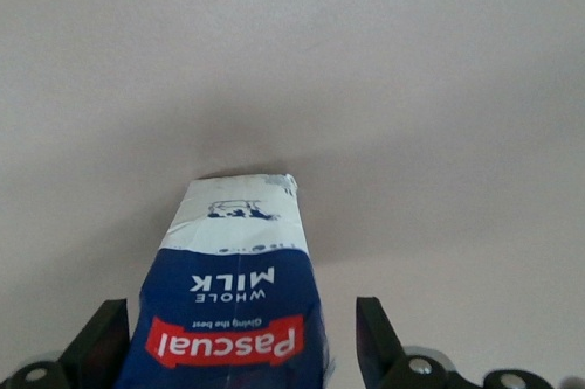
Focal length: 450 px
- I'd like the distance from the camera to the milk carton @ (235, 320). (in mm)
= 151
